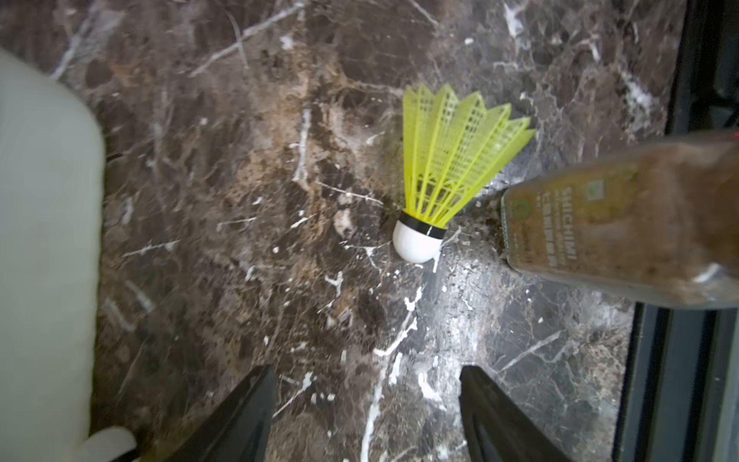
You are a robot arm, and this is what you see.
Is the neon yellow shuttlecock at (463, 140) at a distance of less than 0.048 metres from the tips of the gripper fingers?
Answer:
No.
